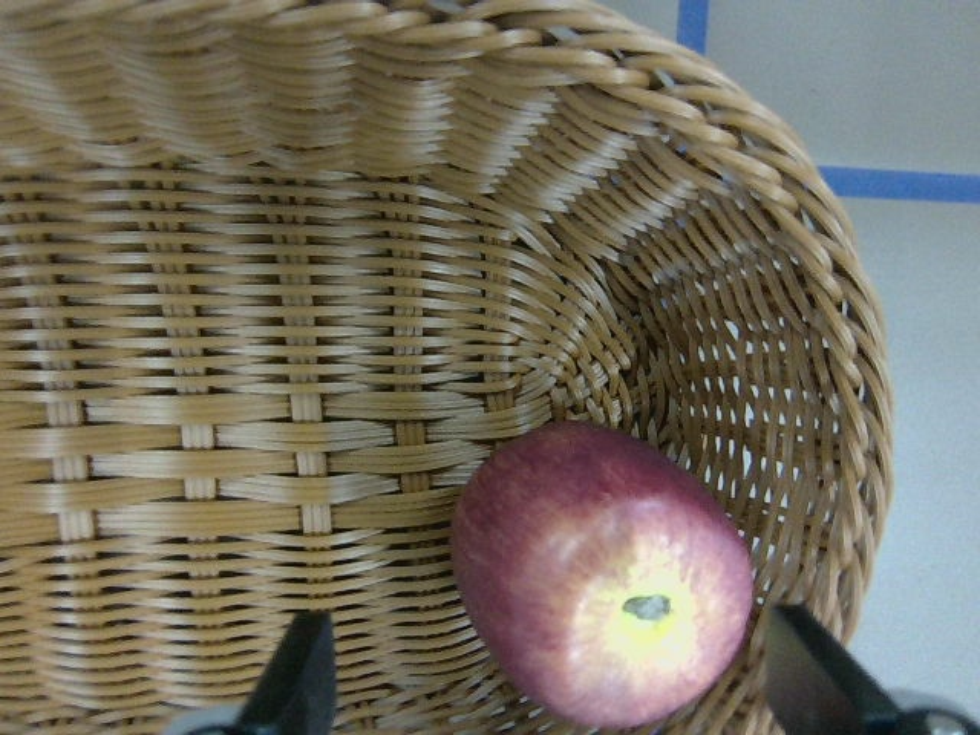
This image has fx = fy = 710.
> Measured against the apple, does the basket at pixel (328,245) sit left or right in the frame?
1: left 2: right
1: left
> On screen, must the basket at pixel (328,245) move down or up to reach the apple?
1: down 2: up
1: down
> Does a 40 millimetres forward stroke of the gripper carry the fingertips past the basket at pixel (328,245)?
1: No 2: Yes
1: No
